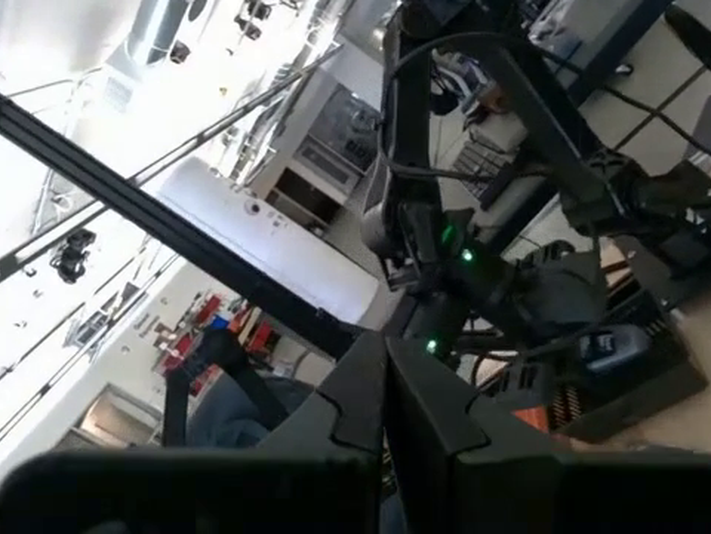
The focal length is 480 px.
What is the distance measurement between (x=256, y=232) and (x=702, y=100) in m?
3.19

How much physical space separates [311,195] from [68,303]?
2454mm

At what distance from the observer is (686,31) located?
1150 millimetres

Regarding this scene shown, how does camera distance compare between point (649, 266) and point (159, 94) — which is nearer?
point (649, 266)

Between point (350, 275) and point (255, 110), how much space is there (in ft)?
5.80

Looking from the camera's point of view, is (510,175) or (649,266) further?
(510,175)

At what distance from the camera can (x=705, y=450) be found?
16.37 inches

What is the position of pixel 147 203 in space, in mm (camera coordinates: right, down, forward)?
(-259, -78, 588)

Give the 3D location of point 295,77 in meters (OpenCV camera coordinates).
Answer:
(-0.574, -1.801, 4.561)

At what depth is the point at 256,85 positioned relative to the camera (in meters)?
4.42

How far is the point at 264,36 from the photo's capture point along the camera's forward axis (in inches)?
164.80

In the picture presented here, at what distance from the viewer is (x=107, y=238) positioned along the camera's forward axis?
14.283ft

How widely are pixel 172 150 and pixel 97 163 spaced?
376.4 cm

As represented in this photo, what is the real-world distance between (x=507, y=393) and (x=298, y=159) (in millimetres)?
4455

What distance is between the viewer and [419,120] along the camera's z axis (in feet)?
1.43

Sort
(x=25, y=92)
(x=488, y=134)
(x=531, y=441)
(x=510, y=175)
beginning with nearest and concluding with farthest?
1. (x=531, y=441)
2. (x=510, y=175)
3. (x=488, y=134)
4. (x=25, y=92)

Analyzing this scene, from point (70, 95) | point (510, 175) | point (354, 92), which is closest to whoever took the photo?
point (510, 175)

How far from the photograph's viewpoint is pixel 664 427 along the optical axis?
460mm

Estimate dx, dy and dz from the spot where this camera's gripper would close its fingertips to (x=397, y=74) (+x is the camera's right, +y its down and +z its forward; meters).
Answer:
(0.031, -0.192, 0.326)

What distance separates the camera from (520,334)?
0.45m

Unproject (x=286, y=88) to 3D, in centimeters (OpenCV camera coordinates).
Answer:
(-65.9, -170.4, 456.3)

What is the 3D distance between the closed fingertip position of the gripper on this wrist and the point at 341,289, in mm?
4275

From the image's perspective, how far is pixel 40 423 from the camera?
4.11 metres

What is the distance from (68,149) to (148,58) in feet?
11.04

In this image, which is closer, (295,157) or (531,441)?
(531,441)

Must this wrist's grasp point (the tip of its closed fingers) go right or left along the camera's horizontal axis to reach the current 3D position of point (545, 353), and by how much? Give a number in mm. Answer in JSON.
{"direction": "right", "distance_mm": 167}

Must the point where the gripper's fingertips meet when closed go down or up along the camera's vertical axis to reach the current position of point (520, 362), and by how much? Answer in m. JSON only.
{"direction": "down", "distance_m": 0.068}
